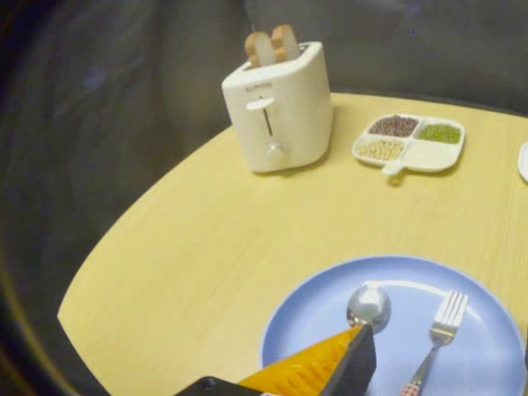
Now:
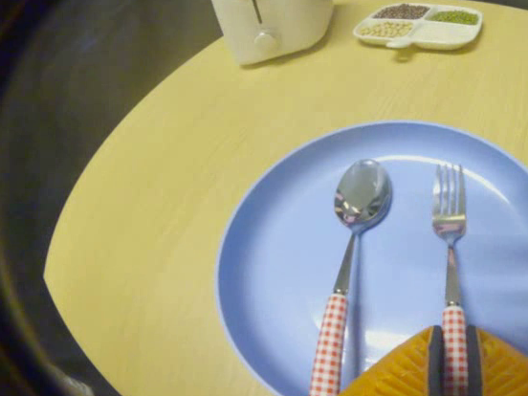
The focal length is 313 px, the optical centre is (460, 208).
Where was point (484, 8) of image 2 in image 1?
[467, 117]
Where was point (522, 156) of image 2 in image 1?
[492, 276]
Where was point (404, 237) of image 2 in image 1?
[400, 345]
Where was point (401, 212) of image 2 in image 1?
[397, 326]
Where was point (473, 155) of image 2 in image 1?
[451, 281]
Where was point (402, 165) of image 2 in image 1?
[397, 288]
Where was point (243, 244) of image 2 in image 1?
[277, 345]
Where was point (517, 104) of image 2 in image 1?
[489, 227]
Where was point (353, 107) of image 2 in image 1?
[355, 231]
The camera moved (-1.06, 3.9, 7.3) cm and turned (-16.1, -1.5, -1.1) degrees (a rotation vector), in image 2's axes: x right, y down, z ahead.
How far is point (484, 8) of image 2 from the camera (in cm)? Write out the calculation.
In image 1: (467, 117)
Lens distortion: too large to triangulate
Depth ≈ 43.8 cm
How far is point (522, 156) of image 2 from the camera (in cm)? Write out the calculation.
In image 1: (492, 276)
Lens distortion: too large to triangulate
Depth ≈ 25.0 cm
